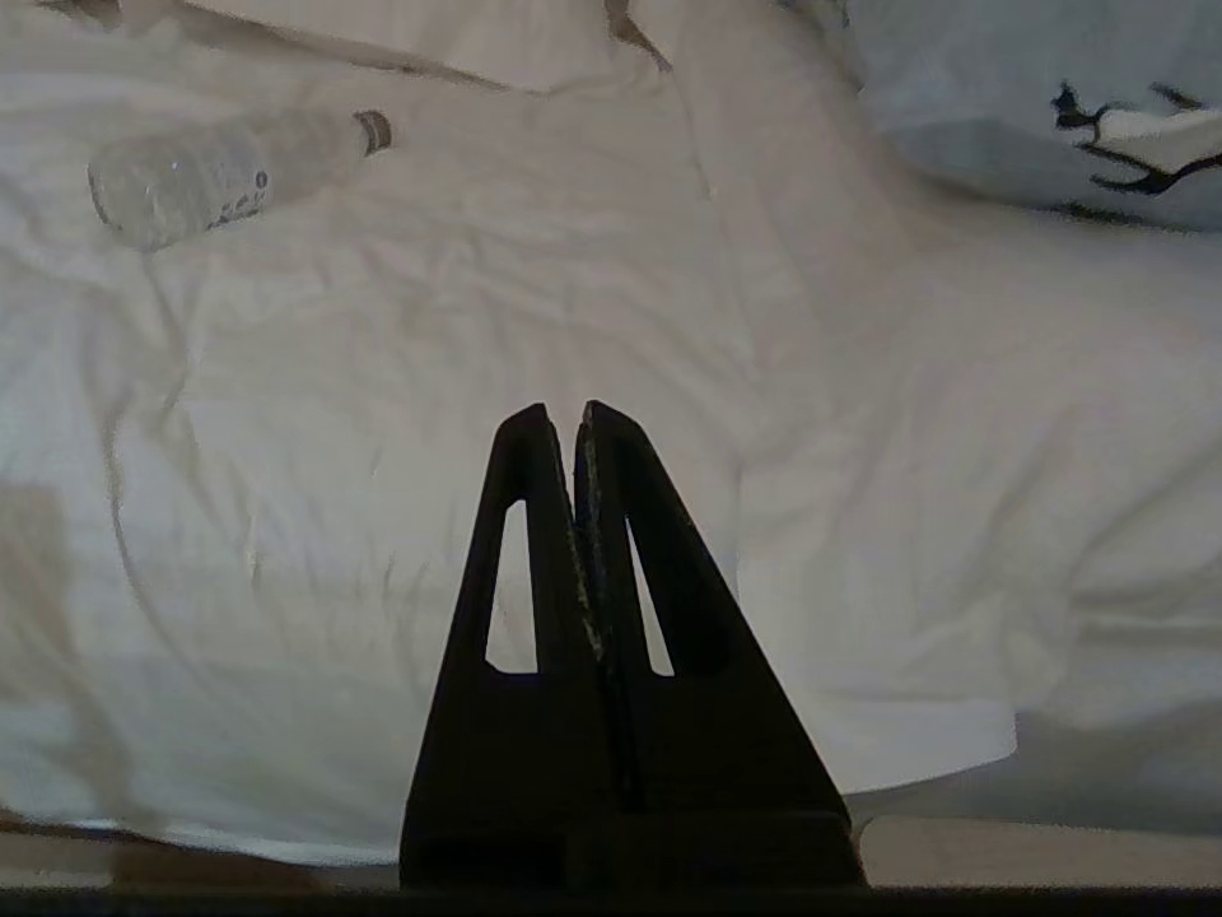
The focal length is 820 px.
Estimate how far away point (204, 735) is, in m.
0.400
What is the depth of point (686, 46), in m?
0.772
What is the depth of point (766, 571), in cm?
33.3
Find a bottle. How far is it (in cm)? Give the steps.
Position in the image: (231, 172)
Opposite edges: (231, 118), (253, 215)
Apparent span = sqrt((253 - 231)**2 + (215 - 118)**2) = 99 px
Real span ~ 6.6 cm
Distance = focal length * real span / apparent span = 820 * 6.6 / 99 = 54.7 cm
